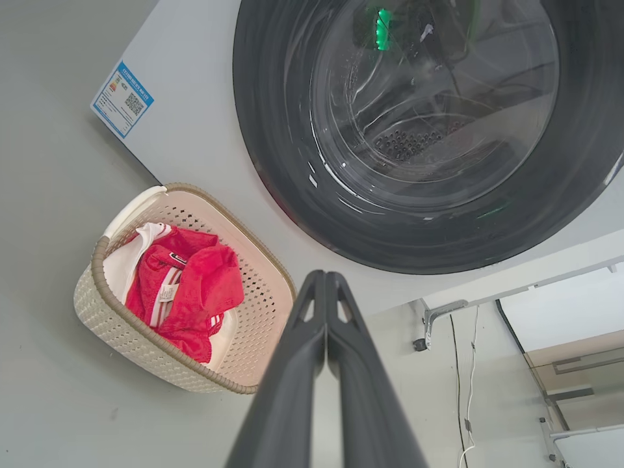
Operator: What distance is the door at (x=598, y=130) from the camera at?
Robot: It's about 0.310m away.
Operator: When you look at this picture and think about how far things are from the camera, which would you say is nearer, the spot at (x=256, y=43) or the spot at (x=189, y=396)?
Robot: Closer: the spot at (x=256, y=43)
Operator: How far into the scene is the spot at (x=524, y=247), counting from the camera?
Robot: I'd estimate 0.397m.
Operator: Which sits in front relative to the camera, the spot at (x=381, y=134) or the spot at (x=34, y=426)?
Robot: The spot at (x=34, y=426), I think.
Operator: i need the depth for the spot at (x=44, y=127)
Robot: Looks like 0.486m.
Operator: What's the camera's distance to the spot at (x=140, y=375)?
Robot: Somewhere near 0.428m.
Operator: Can you estimate how far the door at (x=598, y=130) is from the spot at (x=34, y=426)?
Robot: The distance is about 0.670m.
Operator: How far is the spot at (x=381, y=134) to the spot at (x=189, y=396)?
Robot: Roughly 0.476m.
